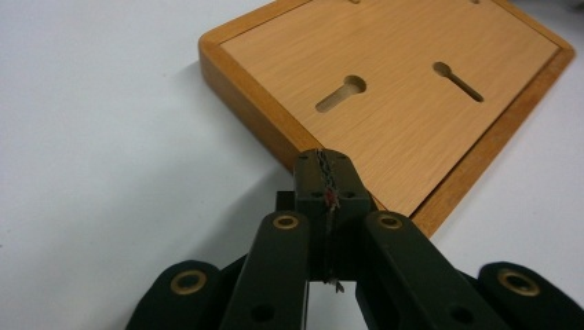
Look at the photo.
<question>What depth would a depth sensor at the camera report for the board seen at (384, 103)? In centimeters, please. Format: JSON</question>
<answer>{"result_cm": 13.3}</answer>
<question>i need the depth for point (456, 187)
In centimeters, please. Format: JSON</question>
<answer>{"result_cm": 12.1}</answer>
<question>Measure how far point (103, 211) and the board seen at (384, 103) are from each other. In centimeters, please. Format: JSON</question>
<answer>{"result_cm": 12.2}</answer>
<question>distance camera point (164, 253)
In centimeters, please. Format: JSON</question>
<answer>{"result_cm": 10.7}</answer>
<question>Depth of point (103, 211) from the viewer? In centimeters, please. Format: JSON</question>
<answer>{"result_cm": 11.0}</answer>
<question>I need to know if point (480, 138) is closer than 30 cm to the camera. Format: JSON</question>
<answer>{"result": true}</answer>
